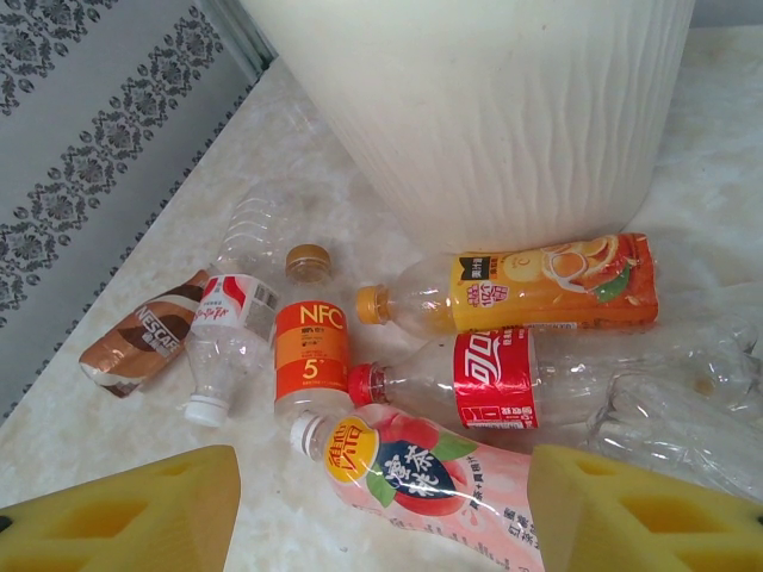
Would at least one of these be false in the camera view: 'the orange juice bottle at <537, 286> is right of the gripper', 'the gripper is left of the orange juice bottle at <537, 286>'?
no
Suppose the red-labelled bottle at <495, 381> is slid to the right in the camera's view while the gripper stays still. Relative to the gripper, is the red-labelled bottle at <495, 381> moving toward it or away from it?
away from it
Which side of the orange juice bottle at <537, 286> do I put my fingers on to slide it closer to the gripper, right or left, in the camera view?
right
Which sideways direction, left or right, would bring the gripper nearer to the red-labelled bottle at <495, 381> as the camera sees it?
right
